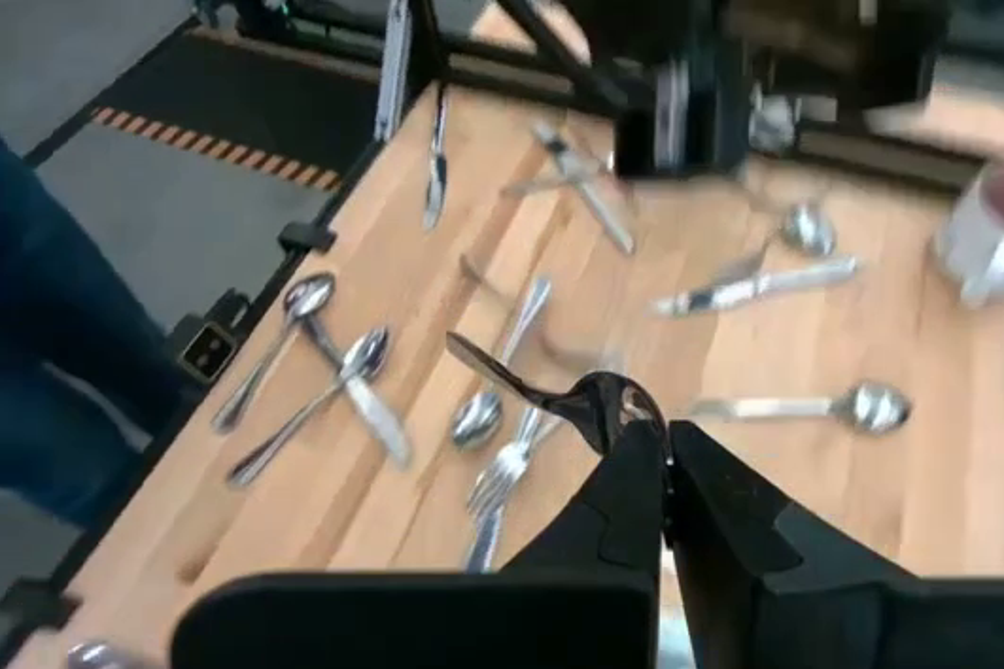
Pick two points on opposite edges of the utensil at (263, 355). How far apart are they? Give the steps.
Physical span ≈ 17.3 cm
Endpoints: (212, 425), (324, 273)
Span in pixels = √((324 − 212)² + (425 − 273)²) = 189 px
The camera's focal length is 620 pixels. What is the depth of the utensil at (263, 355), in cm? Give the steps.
Depth = focal length × physical span ÷ span in pixels = 620 × 17.3 ÷ 189 = 56.8 cm
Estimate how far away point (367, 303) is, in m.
0.60
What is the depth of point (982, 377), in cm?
55.6
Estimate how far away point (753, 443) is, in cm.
52.7
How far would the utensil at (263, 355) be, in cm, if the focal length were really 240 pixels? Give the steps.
Depth = focal length × physical span ÷ span in pixels = 240 × 17.3 ÷ 189 = 22.0 cm
